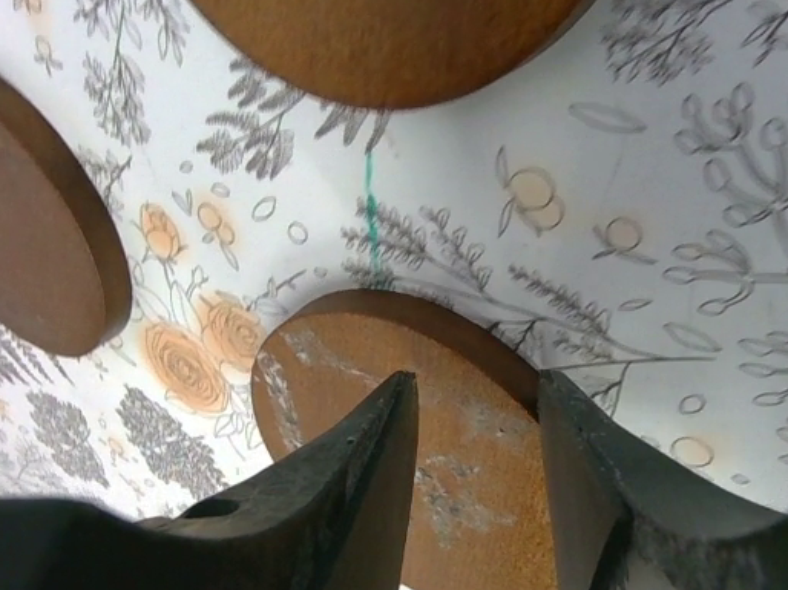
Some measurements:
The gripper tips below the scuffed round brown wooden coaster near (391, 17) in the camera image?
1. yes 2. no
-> 1
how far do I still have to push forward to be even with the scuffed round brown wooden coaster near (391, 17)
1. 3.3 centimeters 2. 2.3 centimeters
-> 1
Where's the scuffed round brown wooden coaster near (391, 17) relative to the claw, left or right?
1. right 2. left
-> 2
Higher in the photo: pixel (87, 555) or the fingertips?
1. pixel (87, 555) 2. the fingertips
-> 2
